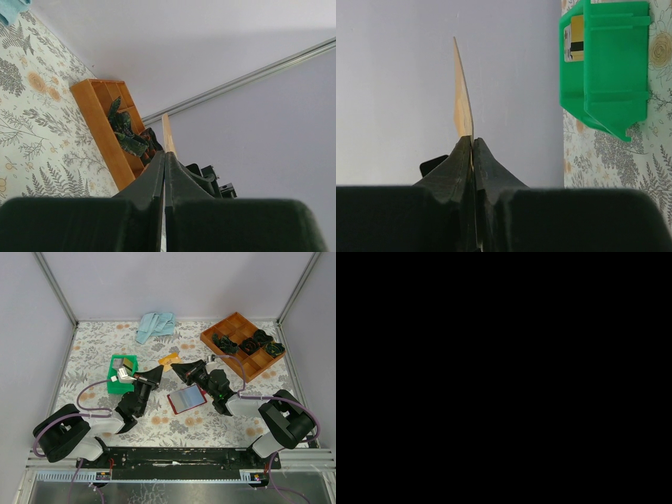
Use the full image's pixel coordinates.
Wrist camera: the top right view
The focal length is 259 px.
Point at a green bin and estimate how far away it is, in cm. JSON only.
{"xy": [607, 74], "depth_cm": 31.1}
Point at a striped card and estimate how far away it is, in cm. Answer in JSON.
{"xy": [575, 37], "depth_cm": 35.8}
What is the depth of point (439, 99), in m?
0.728
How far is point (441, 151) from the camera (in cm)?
73.5
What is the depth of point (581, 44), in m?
0.348
